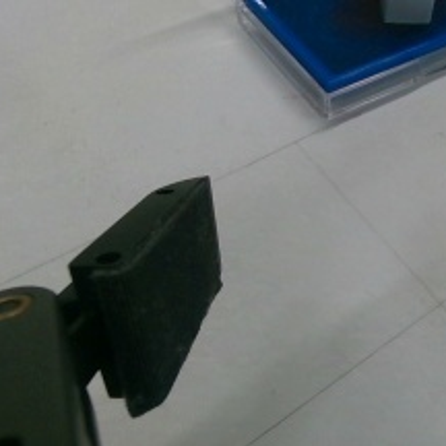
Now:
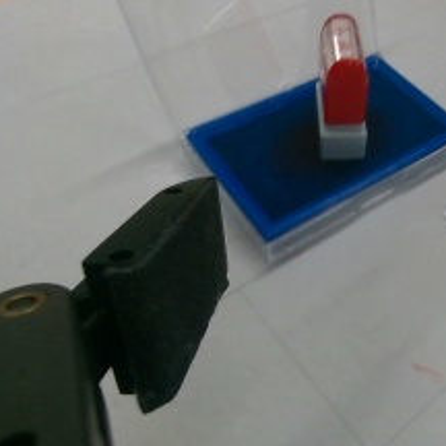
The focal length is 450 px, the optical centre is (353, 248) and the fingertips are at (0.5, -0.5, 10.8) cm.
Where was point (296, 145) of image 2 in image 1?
[357, 7]
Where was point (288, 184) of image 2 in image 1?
[348, 43]
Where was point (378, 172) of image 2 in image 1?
[445, 37]
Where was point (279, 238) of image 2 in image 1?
[341, 90]
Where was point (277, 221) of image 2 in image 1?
[338, 73]
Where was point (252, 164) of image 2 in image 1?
[311, 23]
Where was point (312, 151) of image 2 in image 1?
[375, 14]
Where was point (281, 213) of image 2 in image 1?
[342, 68]
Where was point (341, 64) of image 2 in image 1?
out of view
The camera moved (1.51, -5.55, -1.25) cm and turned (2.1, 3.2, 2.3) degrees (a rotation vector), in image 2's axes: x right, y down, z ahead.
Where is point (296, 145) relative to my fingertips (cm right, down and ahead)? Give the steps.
Match in image 1: (357, 7)
Lens distortion: small
With the camera's turn undone = (357, 7) rotated by (-2.1, -3.2, -2.3) degrees = (323, 28)
Shift in y = 28 − 145 = -117 px
Pixels from centre = 28 − 248 = -220 px
Depth = (focal length × move down − pixels from centre × move ahead) ÷ shift = (450 × (-5.55) − (-220) × (-1.25)) ÷ (-117) = (-2497.5 − 275) ÷ (-117) = -2772.5 ÷ (-117) = 23.7 cm
Right of the camera = (x − centre x) × depth ÷ focal length = (296 − 353) × 23.7 ÷ 450 = -3.0 cm
Down from the camera = (y − centre y) × depth ÷ focal length = (145 − 248) × 23.7 ÷ 450 = -5.4 cm
From the fingertips = (right, down, depth) − fingertips = (-3.0, -5.4, 23.7) − (0.5, -0.5, 10.8) = (-3.5, -4.9, 12.9) cm
Would the fingertips close on that exact spot? no
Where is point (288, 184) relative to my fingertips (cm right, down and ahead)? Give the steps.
Match in image 1: (348, 43)
Lens distortion: small
With the camera's turn undone = (348, 43) rotated by (-2.1, -3.2, -2.3) degrees = (315, 63)
Shift in y = 63 − 184 = -121 px
Pixels from centre = 63 − 248 = -185 px
Depth = (focal length × move down − pixels from centre × move ahead) ÷ shift = (450 × (-5.55) − (-185) × (-1.25)) ÷ (-121) = (-2497.5 − 231.25) ÷ (-121) = -2728.75 ÷ (-121) = 22.6 cm
Right of the camera = (x − centre x) × depth ÷ focal length = (288 − 353) × 22.6 ÷ 450 = -3.3 cm
Down from the camera = (y − centre y) × depth ÷ focal length = (184 − 248) × 22.6 ÷ 450 = -3.2 cm
From the fingertips = (right, down, depth) − fingertips = (-3.3, -3.2, 22.6) − (0.5, -0.5, 10.8) = (-3.8, -2.7, 11.8) cm
Would the fingertips close on that exact spot? no
